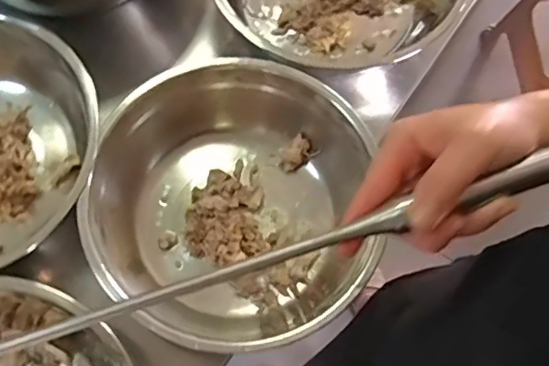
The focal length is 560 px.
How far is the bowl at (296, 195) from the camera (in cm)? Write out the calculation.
Edge pixels: (80, 240), (381, 240)
Physical span ≈ 29.1 cm
Span in the image = 381 − 80 = 301 px
Depth = focal length × physical span ÷ span in the image = 560 × 29.1 ÷ 301 = 54.1 cm
